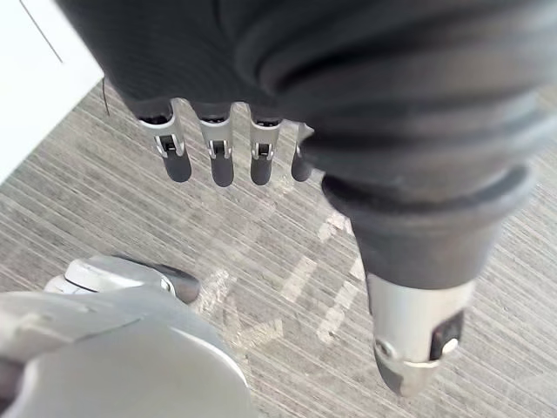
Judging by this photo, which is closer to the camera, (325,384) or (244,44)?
(244,44)

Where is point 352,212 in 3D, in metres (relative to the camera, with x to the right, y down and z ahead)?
(0.017, -0.001, 0.069)

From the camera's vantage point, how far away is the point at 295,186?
0.665 m

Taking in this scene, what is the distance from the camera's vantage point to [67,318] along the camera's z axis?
133 millimetres

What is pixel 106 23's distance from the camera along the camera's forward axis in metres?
0.059

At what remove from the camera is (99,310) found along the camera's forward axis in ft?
0.533

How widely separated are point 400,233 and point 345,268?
0.606m

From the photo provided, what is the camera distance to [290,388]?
575mm

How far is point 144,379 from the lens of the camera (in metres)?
0.129

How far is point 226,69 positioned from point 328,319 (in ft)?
2.056

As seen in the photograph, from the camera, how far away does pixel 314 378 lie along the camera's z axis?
58.6 centimetres

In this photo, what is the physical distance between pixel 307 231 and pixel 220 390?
49.1cm

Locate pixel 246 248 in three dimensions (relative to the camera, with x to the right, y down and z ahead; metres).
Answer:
(-0.092, 0.075, 0.617)

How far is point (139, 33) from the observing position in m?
0.060

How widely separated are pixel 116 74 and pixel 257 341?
599mm

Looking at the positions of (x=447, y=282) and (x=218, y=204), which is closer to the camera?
(x=447, y=282)

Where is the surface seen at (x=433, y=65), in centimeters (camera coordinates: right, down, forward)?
(2.3, -2.4, 4.1)

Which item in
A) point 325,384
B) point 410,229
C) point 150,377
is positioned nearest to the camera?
point 410,229

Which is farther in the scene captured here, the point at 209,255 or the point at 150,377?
the point at 209,255

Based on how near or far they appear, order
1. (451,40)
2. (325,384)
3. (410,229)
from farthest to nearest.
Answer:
(325,384) > (410,229) > (451,40)

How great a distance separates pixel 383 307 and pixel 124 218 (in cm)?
58.2

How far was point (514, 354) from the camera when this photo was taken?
66.8 cm

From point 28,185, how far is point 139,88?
0.534 meters
